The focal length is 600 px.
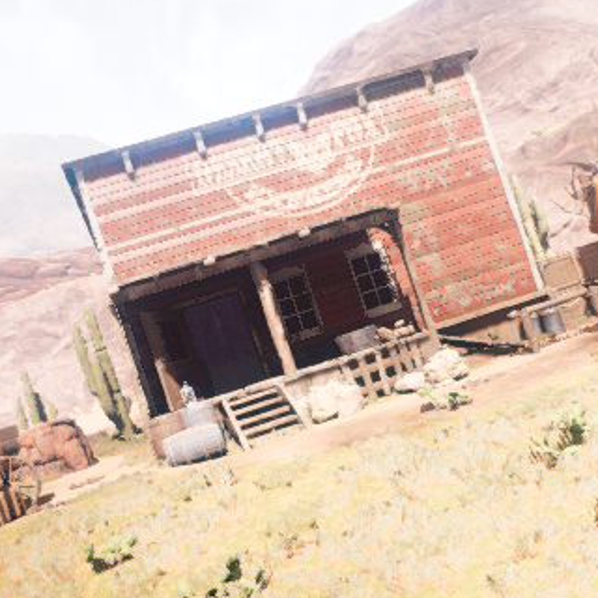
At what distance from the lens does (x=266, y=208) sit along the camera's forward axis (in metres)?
14.7

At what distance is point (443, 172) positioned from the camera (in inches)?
624

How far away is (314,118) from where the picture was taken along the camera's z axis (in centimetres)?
1535

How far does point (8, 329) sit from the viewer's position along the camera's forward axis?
44030 mm

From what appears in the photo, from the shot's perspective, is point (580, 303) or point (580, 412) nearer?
point (580, 412)

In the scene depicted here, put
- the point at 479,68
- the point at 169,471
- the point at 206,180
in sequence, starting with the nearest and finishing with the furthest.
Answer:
the point at 169,471
the point at 206,180
the point at 479,68

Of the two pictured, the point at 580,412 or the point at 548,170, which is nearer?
the point at 580,412

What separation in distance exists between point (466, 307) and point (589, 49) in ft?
109

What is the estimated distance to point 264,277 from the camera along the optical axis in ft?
41.0

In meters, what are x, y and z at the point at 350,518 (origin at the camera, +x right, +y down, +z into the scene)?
(0.50, 2.23, 5.97)

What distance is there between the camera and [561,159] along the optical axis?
31857 mm

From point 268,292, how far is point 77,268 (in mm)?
50809

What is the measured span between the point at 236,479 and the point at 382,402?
15.3 feet

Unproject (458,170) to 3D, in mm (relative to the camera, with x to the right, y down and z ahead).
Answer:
(3771, -3042, 15954)

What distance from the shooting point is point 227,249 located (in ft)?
42.6

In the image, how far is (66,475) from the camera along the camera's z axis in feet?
47.5

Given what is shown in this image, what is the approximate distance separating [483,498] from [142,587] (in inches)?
139

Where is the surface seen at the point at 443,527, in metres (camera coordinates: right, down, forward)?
(1.23, 2.01, 5.26)

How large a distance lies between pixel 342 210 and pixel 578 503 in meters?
10.5

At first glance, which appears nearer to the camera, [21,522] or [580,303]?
[21,522]

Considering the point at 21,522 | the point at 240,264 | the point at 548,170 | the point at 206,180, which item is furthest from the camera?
the point at 548,170

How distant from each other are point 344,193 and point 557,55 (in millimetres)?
33962

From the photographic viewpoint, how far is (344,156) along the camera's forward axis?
15369 millimetres
